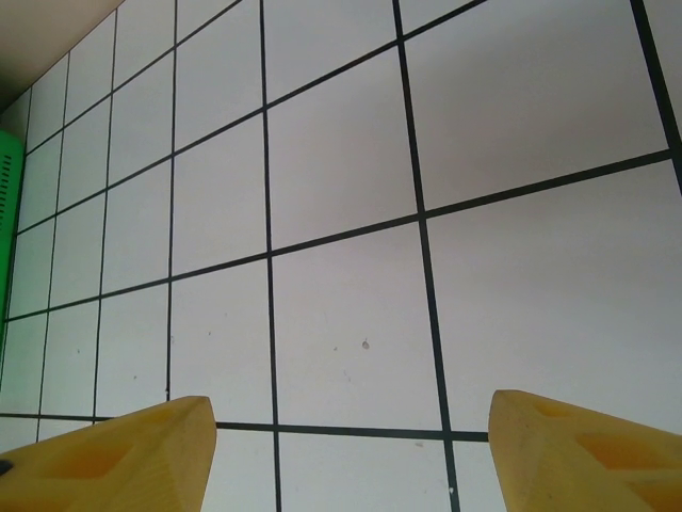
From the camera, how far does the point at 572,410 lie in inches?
3.05

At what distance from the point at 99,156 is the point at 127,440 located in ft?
1.328

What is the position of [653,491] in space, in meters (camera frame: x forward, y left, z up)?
(0.056, -0.042, -0.031)

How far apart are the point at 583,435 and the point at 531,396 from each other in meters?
0.017

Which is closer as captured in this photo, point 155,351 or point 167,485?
point 167,485

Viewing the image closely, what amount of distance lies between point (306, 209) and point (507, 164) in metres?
0.112

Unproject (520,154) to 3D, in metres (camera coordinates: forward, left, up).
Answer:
(0.182, -0.078, 0.046)

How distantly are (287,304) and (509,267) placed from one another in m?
0.124

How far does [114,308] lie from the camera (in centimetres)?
34.6

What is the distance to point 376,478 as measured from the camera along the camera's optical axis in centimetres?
19.7

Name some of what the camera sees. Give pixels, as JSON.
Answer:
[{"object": "basket", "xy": [9, 192]}]

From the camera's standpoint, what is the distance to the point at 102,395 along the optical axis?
338 mm

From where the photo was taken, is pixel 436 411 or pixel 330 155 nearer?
pixel 436 411

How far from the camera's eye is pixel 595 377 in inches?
6.10

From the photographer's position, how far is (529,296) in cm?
17.2

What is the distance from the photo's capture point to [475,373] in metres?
0.179

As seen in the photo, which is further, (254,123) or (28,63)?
(28,63)

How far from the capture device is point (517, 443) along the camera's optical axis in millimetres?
79
